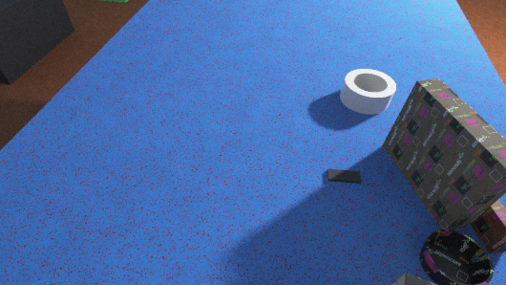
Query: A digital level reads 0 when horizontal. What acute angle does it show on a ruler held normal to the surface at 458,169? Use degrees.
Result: 0
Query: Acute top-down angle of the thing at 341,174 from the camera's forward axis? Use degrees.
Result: 89
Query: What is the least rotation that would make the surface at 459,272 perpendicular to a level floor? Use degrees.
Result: 90
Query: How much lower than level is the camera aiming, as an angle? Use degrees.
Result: 46
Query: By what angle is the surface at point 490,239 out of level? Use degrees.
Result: 90
